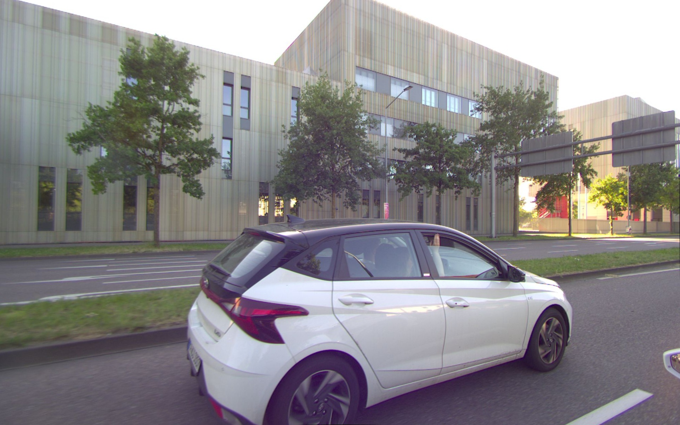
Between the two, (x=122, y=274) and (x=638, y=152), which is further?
(x=638, y=152)

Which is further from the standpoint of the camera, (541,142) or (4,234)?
(541,142)

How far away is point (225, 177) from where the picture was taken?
26.0 metres

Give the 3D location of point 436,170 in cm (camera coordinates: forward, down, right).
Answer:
(2808, -345, 756)

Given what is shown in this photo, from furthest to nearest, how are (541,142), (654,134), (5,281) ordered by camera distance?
(541,142) > (654,134) > (5,281)

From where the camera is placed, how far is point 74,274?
8.74 metres

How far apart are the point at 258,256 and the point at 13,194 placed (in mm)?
24268

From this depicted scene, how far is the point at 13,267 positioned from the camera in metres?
10.4

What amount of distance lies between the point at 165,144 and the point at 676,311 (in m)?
21.6

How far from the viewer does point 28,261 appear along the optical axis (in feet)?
40.3

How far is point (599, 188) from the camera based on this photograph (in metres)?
43.3

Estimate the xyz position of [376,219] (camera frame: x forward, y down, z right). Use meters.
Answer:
(33.28, 0.42, 3.25)

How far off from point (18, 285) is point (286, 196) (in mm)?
16269

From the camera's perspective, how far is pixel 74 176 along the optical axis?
2131cm

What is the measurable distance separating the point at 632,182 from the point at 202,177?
53.3 metres

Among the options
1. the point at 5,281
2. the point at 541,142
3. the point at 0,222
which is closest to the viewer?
the point at 5,281

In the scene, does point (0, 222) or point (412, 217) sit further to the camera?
point (412, 217)

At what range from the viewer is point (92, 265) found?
10.7 metres

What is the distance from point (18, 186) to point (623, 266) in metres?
28.7

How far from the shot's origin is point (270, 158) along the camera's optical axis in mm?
27804

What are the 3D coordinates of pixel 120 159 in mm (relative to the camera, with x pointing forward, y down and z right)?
(16484, -2507, -10517)

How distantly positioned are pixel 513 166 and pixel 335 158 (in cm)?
2017

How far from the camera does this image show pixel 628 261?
10.6m
